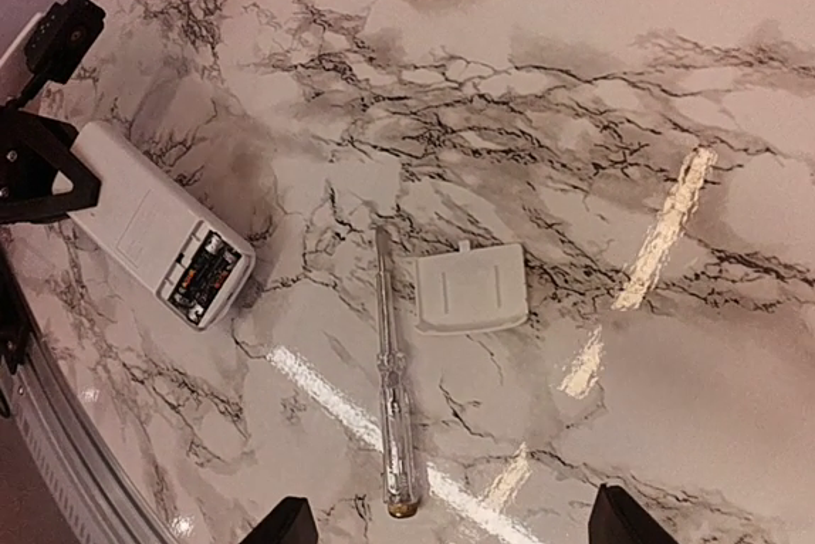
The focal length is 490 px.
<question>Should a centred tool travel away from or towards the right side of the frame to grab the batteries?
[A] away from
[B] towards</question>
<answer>A</answer>
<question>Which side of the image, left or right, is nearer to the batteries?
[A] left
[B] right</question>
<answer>A</answer>
